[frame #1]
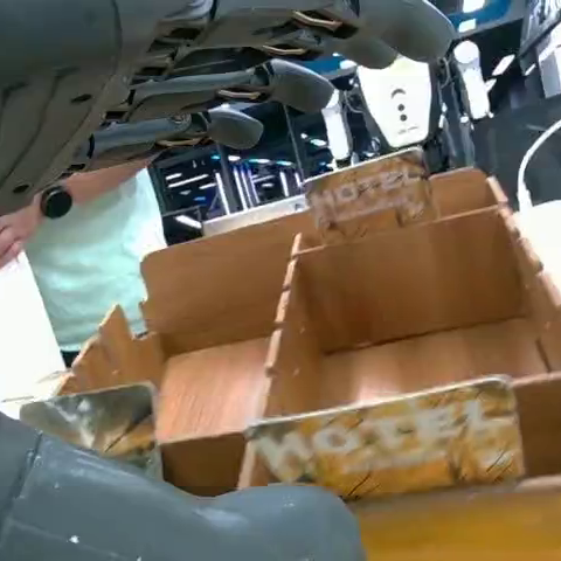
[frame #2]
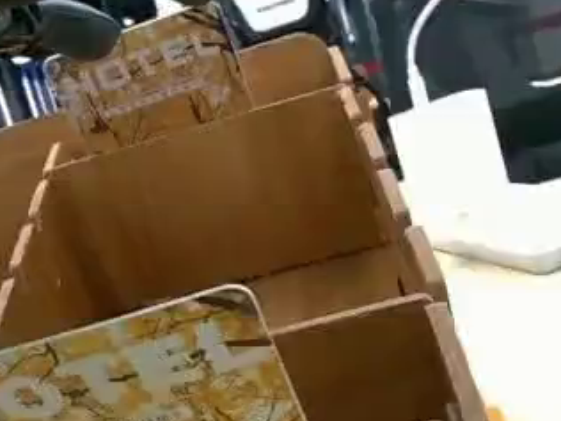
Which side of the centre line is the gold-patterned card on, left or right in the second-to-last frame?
right

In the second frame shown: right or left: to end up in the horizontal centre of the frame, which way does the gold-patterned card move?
right

